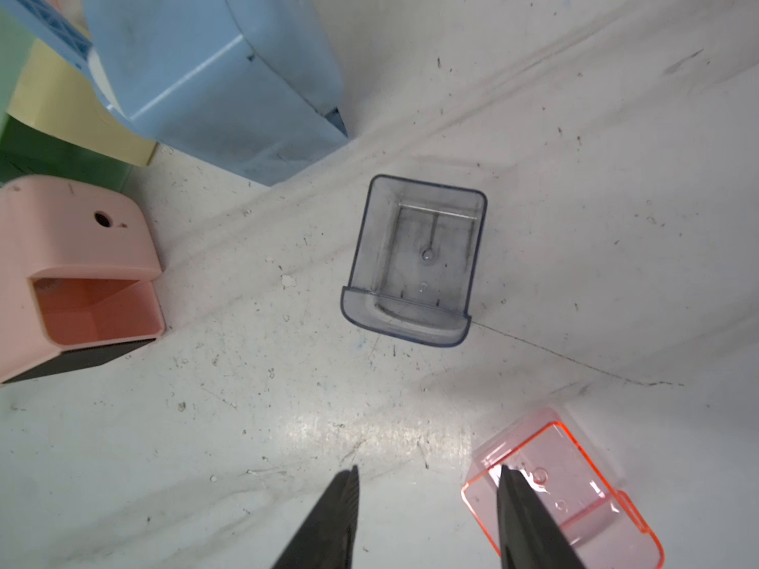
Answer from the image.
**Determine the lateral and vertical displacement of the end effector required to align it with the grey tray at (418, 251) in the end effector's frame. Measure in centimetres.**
left 0.6; up 2.8

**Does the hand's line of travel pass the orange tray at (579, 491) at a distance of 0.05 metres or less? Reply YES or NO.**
NO

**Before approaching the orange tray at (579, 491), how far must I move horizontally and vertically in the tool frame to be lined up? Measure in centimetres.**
right 6.9; down 6.0

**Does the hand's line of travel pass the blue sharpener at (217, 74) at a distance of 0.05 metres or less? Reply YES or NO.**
NO

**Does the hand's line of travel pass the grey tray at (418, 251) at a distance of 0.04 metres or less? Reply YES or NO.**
YES

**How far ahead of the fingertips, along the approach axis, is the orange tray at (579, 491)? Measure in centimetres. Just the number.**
4.2

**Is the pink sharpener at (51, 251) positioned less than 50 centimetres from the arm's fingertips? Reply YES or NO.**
YES

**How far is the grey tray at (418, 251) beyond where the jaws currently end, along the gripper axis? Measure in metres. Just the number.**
0.099

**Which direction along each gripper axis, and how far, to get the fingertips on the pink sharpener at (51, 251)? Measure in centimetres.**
left 16.7; up 3.5; forward 7.8

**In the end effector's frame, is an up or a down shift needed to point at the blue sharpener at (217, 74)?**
up

